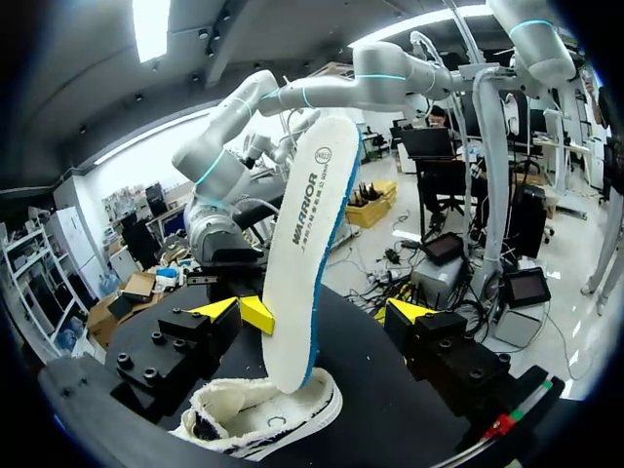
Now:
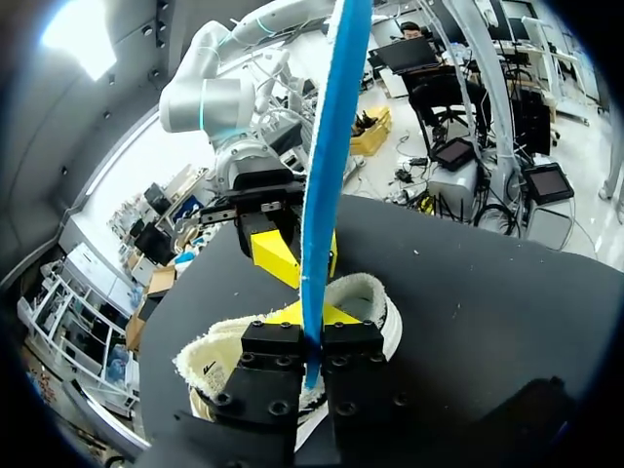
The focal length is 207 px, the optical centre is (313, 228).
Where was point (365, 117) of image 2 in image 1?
[371, 189]
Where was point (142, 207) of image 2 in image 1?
[140, 201]
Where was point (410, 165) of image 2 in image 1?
[402, 246]
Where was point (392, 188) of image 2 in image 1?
[378, 266]
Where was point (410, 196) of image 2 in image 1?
[394, 277]
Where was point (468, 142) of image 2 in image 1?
[459, 239]
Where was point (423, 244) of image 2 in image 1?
[376, 353]
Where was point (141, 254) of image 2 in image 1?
[125, 245]
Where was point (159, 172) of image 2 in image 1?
[166, 175]
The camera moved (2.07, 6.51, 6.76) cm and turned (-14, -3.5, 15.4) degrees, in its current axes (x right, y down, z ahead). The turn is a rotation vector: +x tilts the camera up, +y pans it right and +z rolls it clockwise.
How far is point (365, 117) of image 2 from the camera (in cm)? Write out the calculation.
In image 1: (371, 189)
Lens distortion: too large to triangulate
Depth ≈ 198.5 cm
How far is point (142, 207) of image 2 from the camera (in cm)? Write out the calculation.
In image 1: (140, 201)
Lens distortion: too large to triangulate
Depth ≈ 330.6 cm
